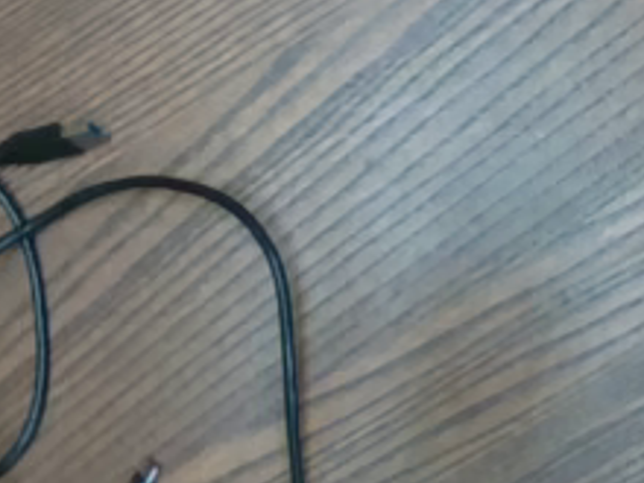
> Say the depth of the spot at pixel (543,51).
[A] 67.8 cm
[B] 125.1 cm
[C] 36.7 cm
C
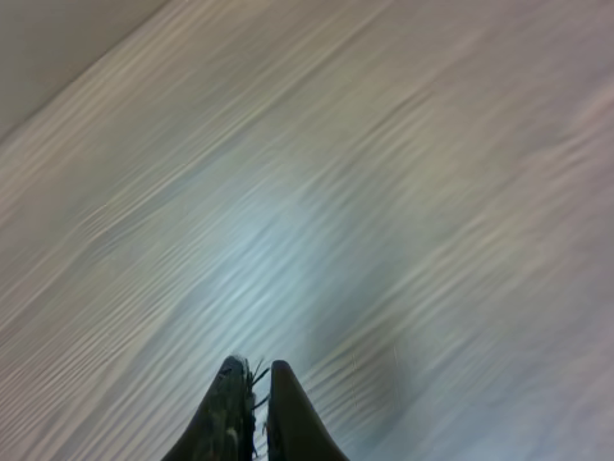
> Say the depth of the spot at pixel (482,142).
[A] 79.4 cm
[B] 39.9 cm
B
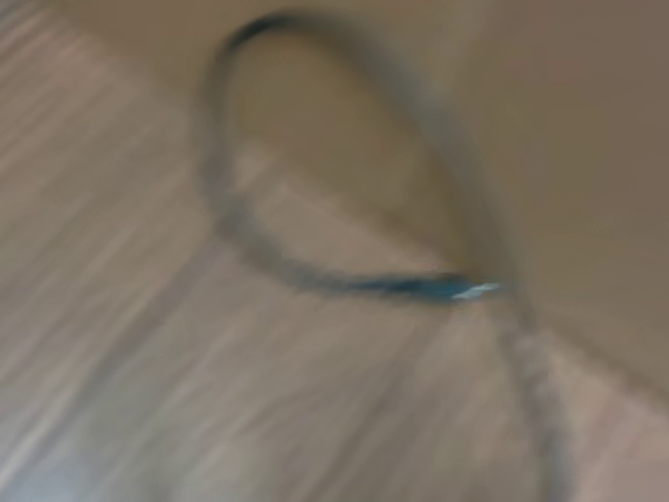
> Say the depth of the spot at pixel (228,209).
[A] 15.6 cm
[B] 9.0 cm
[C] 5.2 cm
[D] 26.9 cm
D
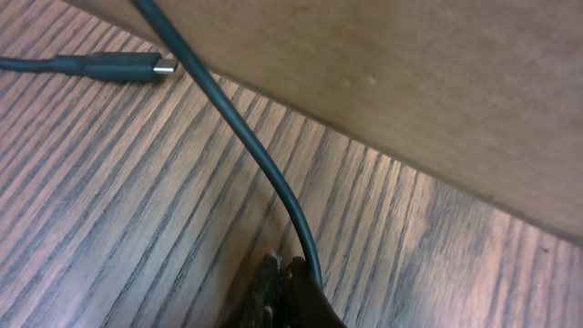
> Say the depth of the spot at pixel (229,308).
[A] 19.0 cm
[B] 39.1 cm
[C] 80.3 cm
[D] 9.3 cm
D
